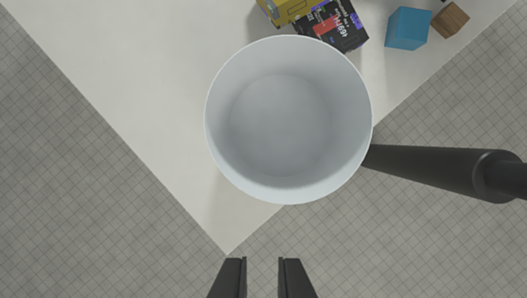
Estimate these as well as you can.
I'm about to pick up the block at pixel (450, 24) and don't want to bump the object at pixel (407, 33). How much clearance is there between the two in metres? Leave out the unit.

0.018

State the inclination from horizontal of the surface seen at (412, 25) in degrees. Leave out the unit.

0

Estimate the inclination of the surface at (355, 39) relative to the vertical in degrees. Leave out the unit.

90

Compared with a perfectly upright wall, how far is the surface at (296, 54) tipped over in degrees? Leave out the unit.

4

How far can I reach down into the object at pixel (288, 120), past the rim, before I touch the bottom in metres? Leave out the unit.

0.162

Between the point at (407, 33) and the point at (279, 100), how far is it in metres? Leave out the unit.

0.220

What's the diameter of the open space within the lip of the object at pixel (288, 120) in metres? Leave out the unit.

0.196

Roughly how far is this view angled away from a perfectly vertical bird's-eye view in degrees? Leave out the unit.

2

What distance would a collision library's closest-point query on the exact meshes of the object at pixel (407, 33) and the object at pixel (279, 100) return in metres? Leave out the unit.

0.123

